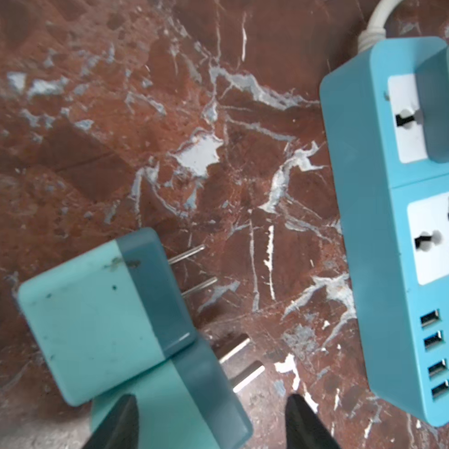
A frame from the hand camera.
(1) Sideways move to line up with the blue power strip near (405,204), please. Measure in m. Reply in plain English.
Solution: Best guess: 0.082 m right.
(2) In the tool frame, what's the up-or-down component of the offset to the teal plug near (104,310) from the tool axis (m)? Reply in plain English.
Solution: Jog 0.026 m up.
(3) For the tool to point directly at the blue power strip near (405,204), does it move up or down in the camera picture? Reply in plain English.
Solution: It's up.
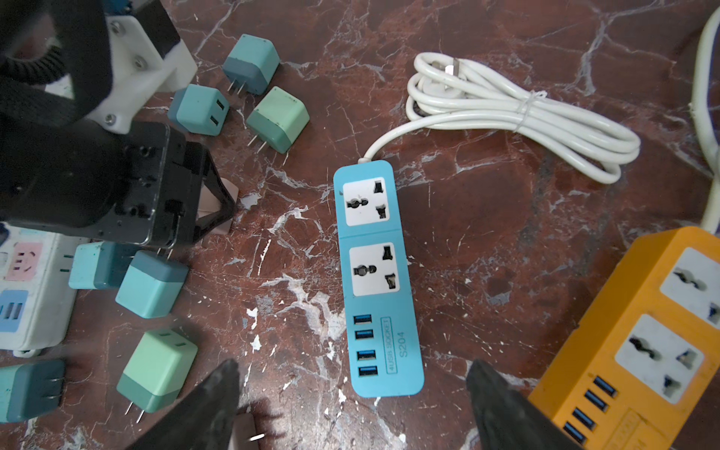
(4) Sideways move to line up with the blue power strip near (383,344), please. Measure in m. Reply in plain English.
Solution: Best guess: 0.021 m right.
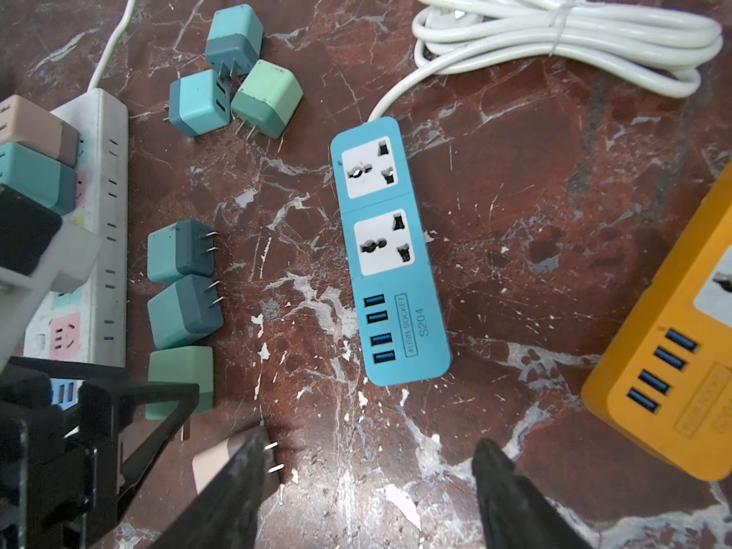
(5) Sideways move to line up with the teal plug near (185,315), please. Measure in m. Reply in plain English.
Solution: Best guess: 0.135 m left.
